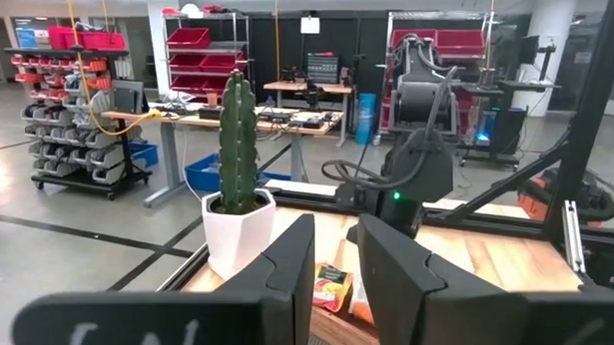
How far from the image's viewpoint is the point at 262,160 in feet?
12.400

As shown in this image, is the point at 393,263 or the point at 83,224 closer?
the point at 393,263

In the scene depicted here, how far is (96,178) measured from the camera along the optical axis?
9.271 feet

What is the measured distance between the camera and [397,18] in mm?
4480

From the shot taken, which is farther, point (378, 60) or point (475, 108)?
point (378, 60)

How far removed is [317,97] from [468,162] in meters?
2.331

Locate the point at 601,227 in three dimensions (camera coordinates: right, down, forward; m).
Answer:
(0.716, 0.135, 0.774)

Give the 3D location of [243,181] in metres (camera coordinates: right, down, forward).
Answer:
(-0.112, 0.017, 0.568)

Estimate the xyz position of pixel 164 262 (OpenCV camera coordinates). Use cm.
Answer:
(-90.6, 57.4, 204.0)

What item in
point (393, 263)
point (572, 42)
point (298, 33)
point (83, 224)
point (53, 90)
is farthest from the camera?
point (298, 33)

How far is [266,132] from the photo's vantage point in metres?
2.203

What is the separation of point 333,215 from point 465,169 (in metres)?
3.401

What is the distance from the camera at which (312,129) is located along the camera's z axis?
213.4cm

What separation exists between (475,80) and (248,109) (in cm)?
437.7

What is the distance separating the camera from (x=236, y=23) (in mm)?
4935

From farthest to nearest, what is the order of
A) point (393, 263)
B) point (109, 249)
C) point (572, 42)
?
point (572, 42) > point (109, 249) > point (393, 263)

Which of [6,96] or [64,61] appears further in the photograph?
[6,96]

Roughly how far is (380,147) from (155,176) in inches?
113.32

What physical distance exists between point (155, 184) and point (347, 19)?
3.482 metres

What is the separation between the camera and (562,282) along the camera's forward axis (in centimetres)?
61.0

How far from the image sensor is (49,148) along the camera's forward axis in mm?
2897

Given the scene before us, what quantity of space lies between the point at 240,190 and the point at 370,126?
4.211 metres

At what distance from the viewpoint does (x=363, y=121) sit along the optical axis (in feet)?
15.055
